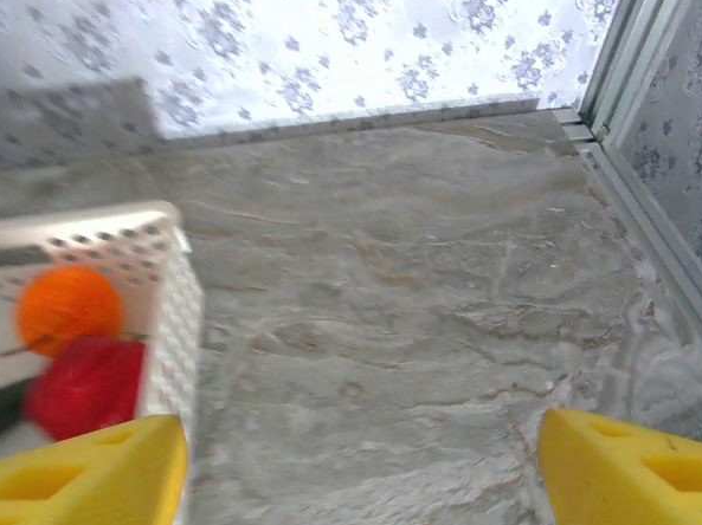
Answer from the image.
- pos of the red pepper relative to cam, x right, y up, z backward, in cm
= -13.4, -6.6, -22.5
